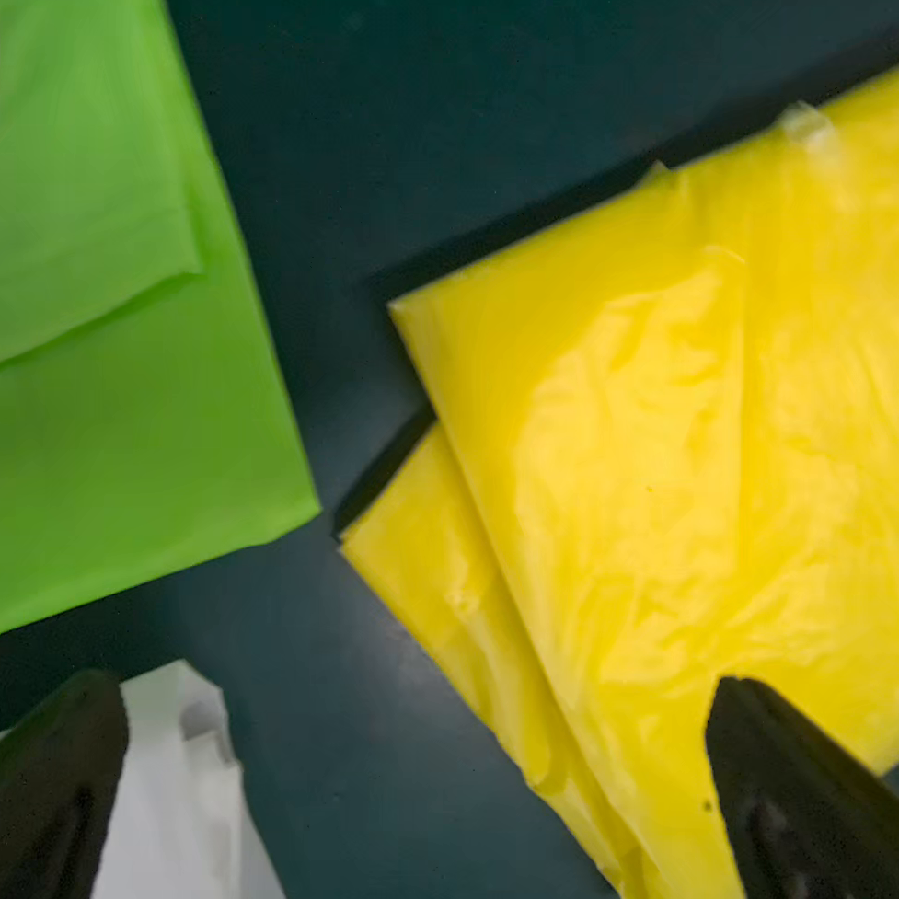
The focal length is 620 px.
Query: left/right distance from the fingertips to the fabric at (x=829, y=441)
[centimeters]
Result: For the fabric at (x=829, y=441): 12.1cm to the right.
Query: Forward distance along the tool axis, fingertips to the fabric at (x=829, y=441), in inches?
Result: 3.6in along the approach axis.
